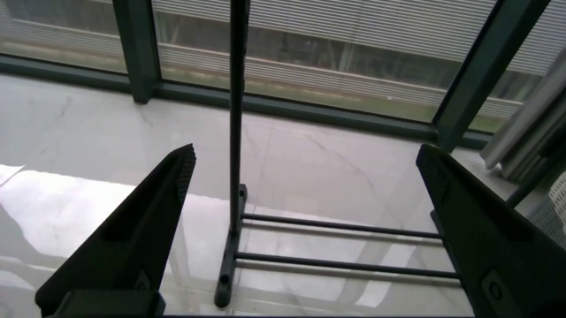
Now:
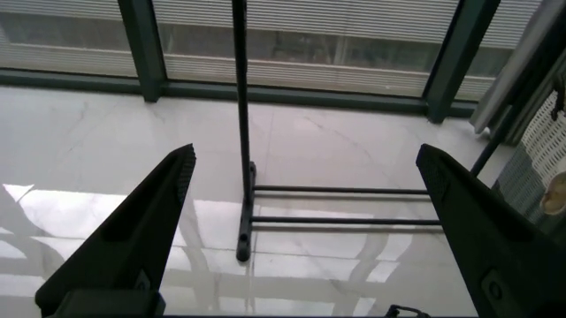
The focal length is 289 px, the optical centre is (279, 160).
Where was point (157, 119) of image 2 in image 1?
[146, 124]
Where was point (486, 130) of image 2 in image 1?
[498, 166]
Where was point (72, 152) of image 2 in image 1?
[43, 156]
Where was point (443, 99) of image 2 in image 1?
[456, 126]
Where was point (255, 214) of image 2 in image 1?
[240, 249]
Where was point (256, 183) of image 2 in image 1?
[246, 210]
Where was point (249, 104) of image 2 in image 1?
[245, 114]
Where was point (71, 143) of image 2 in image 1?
[44, 145]
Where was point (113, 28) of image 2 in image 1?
[105, 19]
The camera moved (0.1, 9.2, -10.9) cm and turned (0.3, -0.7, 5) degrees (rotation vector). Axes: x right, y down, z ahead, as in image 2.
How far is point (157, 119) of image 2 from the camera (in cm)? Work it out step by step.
Same point in image 1: (146, 124)
Lens distortion: small
Corrected for the turn = (146, 124) rotated by (-0.3, 0.7, -5) degrees = (148, 137)
Shift in y = 137 - 119 = 18 px
Pixels from centre = 137 - 160 = -23 px
Depth = (focal length * move down - pixels from centre * move ahead) / shift = (289 * 9.2 - (-23) * (-10.9)) / 18 = (2658.8 - 250.7) / 18 = 2408.1 / 18 = 133.8 cm
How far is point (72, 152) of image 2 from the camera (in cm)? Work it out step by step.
Same point in image 1: (43, 156)
Lens distortion: small
Corrected for the turn = (43, 156) rotated by (-0.3, 0.7, -5) degrees = (49, 178)
Shift in y = 178 - 152 = 26 px
Pixels from centre = 178 - 160 = 18 px
Depth = (focal length * move down - pixels from centre * move ahead) / shift = (289 * 9.2 - 18 * (-10.9)) / 26 = (2658.8 - (-196.2)) / 26 = 2855 / 26 = 109.8 cm
